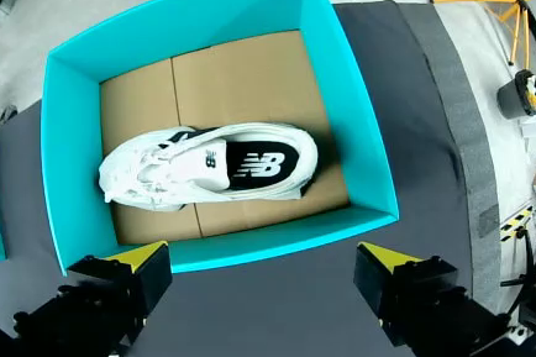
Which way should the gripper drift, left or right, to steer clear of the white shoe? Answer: right
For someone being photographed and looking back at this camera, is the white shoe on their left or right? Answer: right
